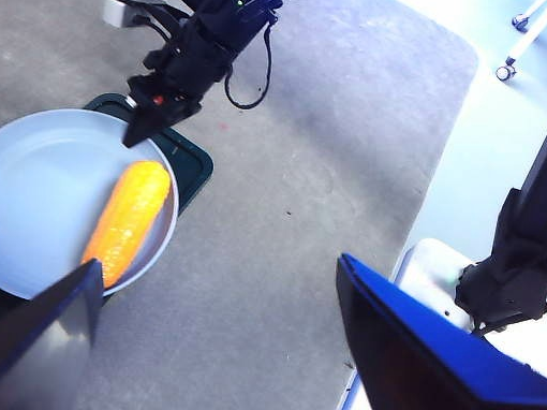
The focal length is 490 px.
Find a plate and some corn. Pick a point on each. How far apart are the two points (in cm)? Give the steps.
Plate: at (33, 187), depth: about 49.2 cm
Corn: at (141, 190), depth: about 47.2 cm
Offset in the image plane: about 11.1 cm
Depth offset = 49.2 - 47.2 = 2.0 cm
Distance = sqrt(offset in the image plane^2 + depth offset^2) = sqrt(11.1^2 + 2.0^2) = 11.3 cm
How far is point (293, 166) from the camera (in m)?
0.598
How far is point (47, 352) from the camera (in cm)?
9.2
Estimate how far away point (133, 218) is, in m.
0.457
